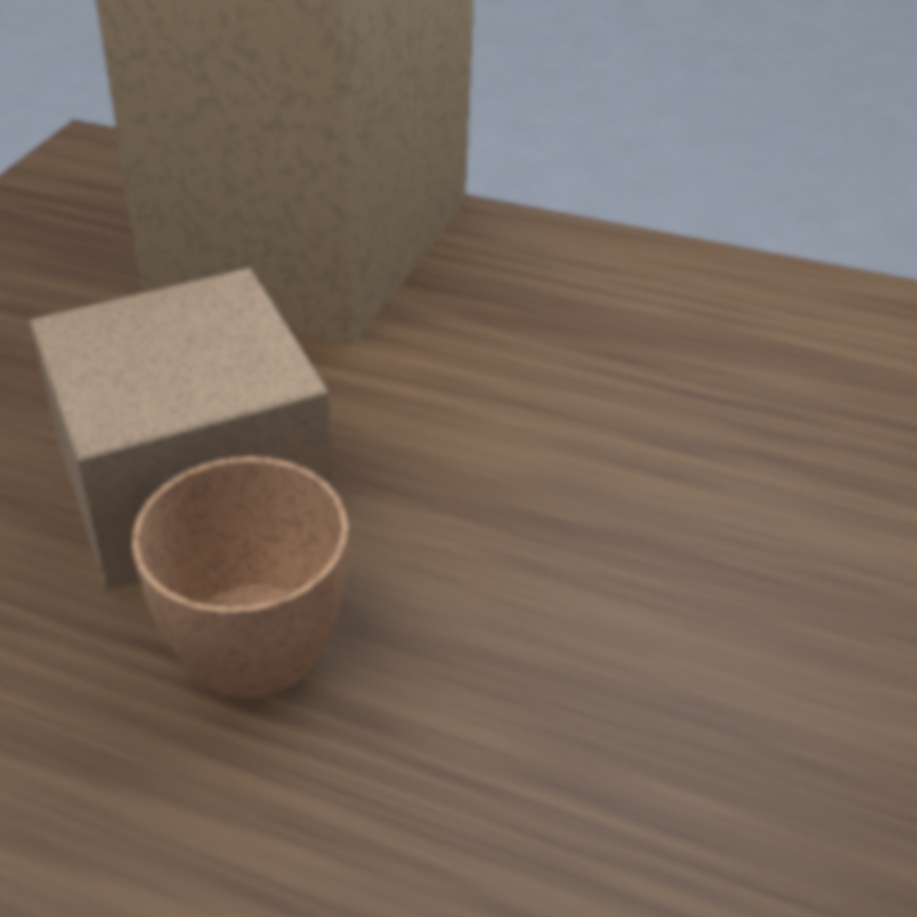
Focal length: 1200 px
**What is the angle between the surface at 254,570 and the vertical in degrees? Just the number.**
20

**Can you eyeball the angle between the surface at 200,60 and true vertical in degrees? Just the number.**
0

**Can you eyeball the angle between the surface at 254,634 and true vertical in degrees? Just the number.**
3

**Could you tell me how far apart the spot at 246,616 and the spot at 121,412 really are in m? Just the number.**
0.08

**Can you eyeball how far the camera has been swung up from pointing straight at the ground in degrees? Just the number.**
48

